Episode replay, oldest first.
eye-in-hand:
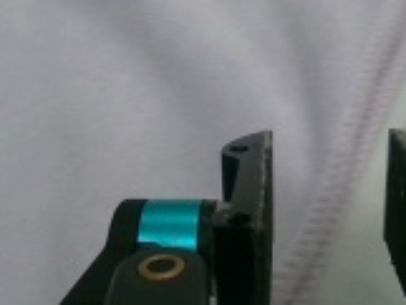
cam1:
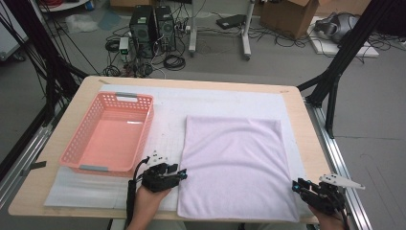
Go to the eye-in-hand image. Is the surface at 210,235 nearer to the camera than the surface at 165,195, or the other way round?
the surface at 210,235
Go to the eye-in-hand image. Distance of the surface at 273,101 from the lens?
approx. 0.15 m
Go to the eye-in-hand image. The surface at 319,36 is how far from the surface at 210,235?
approx. 0.10 m
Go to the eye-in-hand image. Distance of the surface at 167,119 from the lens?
approx. 0.16 m
